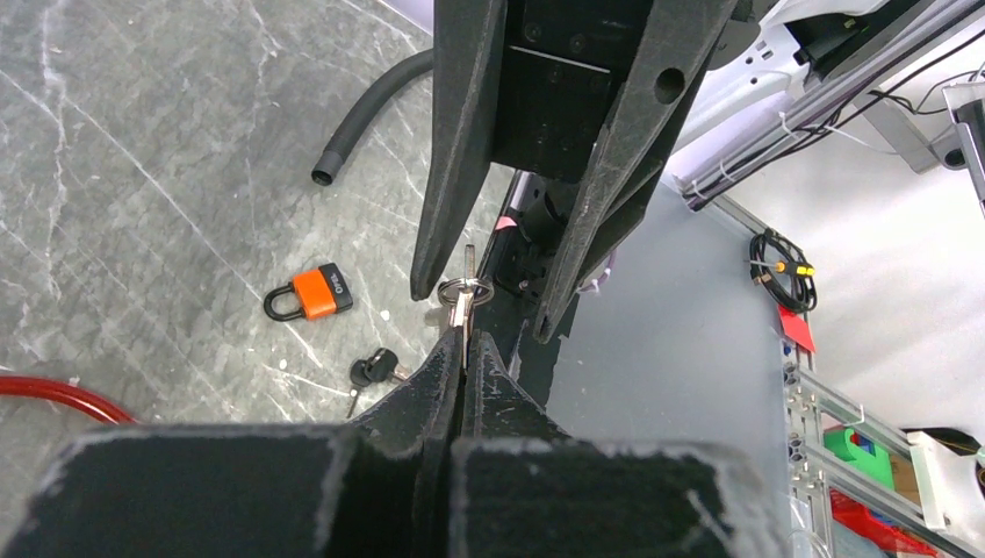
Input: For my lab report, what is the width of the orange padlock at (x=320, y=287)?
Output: approximately 0.042 m
